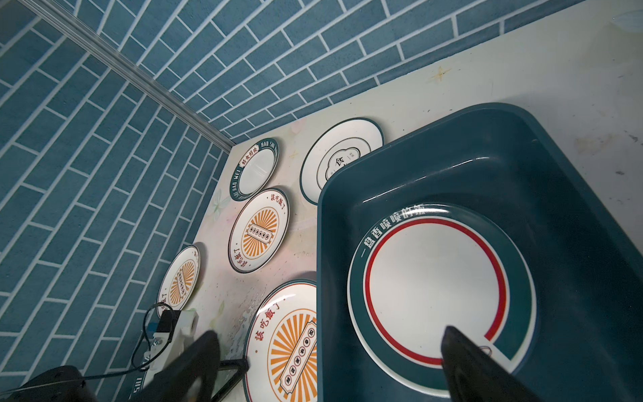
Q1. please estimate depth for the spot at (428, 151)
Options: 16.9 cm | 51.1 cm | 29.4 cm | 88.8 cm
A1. 29.4 cm

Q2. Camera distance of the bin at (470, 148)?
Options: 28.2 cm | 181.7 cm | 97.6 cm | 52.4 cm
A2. 28.2 cm

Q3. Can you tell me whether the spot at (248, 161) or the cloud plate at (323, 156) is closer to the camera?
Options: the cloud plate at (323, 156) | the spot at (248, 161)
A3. the cloud plate at (323, 156)

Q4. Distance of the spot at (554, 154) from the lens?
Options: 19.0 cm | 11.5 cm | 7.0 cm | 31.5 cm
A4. 19.0 cm

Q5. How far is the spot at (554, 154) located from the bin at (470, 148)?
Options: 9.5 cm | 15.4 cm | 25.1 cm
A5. 9.5 cm

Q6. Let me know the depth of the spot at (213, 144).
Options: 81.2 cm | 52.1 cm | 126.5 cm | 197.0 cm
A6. 81.2 cm

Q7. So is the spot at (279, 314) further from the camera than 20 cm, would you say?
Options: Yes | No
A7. Yes

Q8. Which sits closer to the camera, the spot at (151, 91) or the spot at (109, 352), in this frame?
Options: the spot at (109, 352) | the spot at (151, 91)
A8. the spot at (109, 352)

